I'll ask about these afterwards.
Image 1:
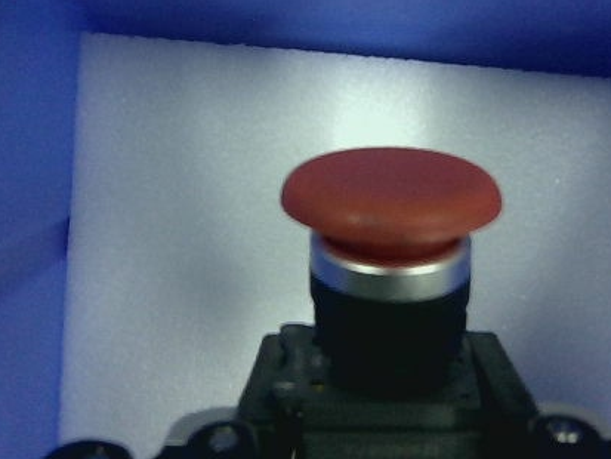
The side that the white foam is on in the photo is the left.
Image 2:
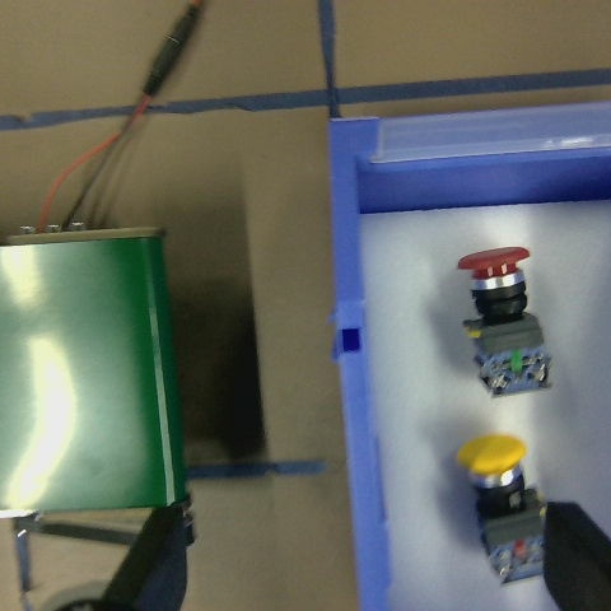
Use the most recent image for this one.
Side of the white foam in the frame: right.
